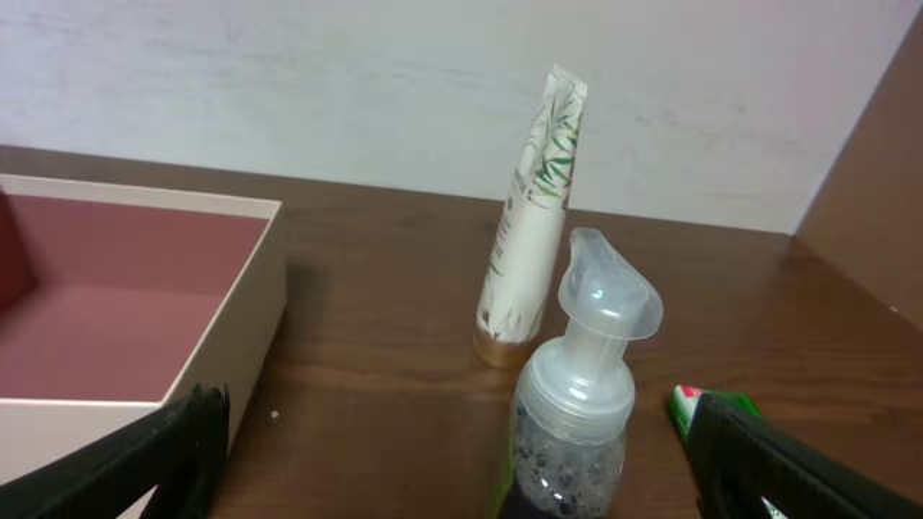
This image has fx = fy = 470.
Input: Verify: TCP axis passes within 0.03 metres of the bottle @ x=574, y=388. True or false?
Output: false
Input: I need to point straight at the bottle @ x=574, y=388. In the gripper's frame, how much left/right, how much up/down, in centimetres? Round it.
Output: 4 centimetres to the right, 4 centimetres down
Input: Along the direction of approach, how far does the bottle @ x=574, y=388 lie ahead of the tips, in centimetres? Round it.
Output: 6 centimetres
